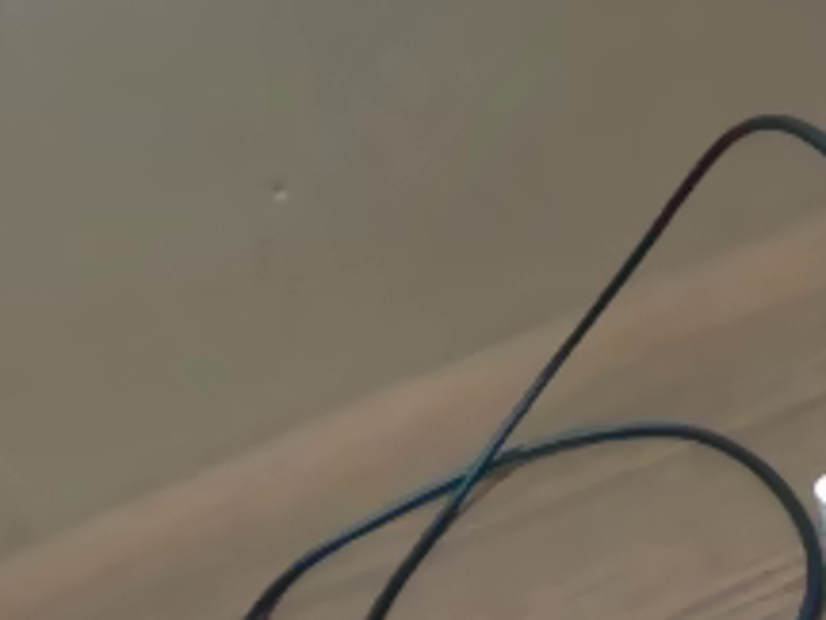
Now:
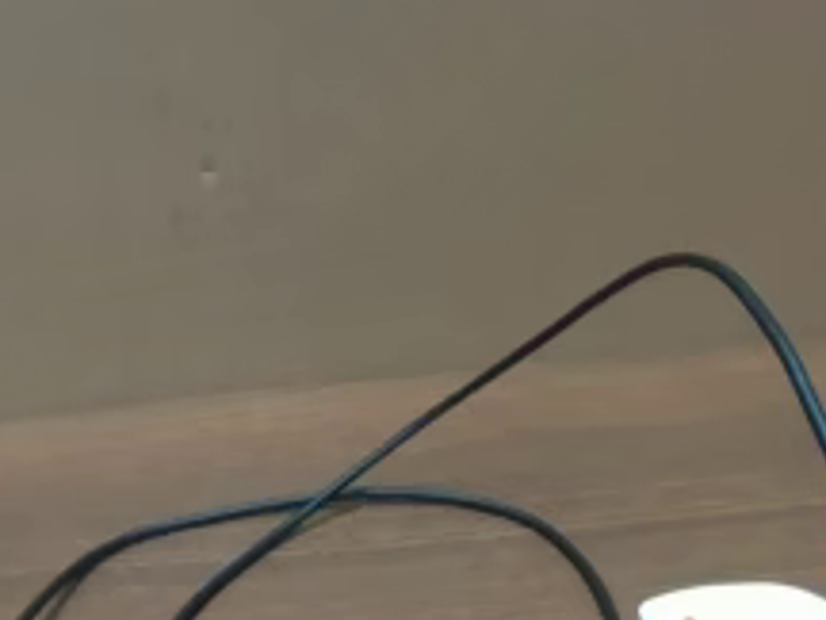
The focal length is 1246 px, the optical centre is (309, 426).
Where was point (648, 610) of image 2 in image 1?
[824, 487]
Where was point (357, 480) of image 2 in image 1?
[505, 443]
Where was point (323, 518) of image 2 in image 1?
[482, 490]
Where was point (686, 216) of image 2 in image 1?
[767, 77]
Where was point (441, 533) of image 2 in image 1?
[602, 471]
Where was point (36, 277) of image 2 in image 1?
[151, 342]
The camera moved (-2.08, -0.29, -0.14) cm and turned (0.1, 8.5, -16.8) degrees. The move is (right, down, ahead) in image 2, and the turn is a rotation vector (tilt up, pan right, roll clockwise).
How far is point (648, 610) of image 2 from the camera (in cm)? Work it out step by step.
Match in image 1: (824, 487)
Lens distortion: small
With the camera's turn undone = (824, 487) rotated by (-0.1, -8.5, 16.8) degrees = (584, 600)
Disparity in x = 584 - 648 = -64 px
Pixels from centre = 584 - 309 = 275 px
Depth = (focal length * move right - pixels from centre * move ahead) / disparity = (1246 * (-2.08) - 275 * (-0.14)) / (-64) = (-2591.68 - (-38.5)) / (-64) = -2553.18 / (-64) = 39.9 cm
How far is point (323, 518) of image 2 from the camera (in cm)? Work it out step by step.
Match in image 1: (482, 490)
Lens distortion: small
With the camera's turn undone = (482, 490) rotated by (-0.1, -8.5, 16.8) degrees = (273, 512)
Disparity in x = 273 - 323 = -50 px
Pixels from centre = 273 - 309 = -36 px
Depth = (focal length * move right - pixels from centre * move ahead) / disparity = (1246 * (-2.08) - (-36) * (-0.14)) / (-50) = (-2591.68 - 5.04) / (-50) = -2596.72 / (-50) = 51.9 cm
